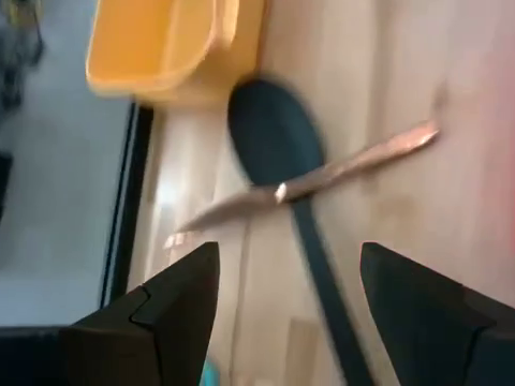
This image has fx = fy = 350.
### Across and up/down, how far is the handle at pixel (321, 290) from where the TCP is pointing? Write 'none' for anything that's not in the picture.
right: 29 millimetres and down: 78 millimetres

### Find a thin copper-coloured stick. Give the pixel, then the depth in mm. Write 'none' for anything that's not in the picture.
(364, 161), 243 millimetres

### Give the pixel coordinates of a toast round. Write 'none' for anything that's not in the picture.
none

